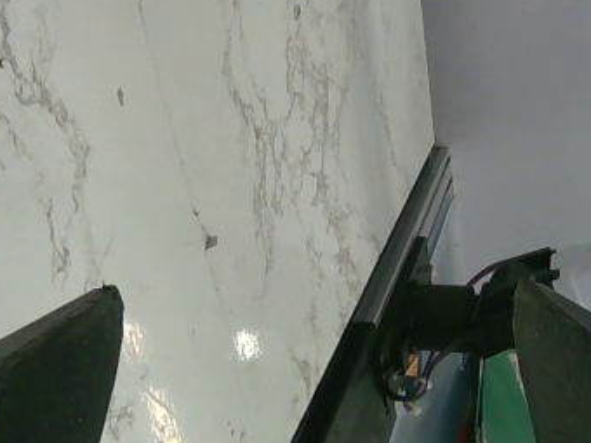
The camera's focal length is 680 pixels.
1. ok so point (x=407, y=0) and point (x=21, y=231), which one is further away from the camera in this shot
Point (x=407, y=0) is more distant.
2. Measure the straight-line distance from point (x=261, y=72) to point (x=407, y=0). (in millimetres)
Just about 366 millimetres.
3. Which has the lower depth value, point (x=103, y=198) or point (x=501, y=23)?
Point (x=103, y=198).
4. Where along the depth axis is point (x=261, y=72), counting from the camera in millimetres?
Roughly 371 millimetres from the viewpoint.
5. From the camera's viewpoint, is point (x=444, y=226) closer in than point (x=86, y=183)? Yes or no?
No.
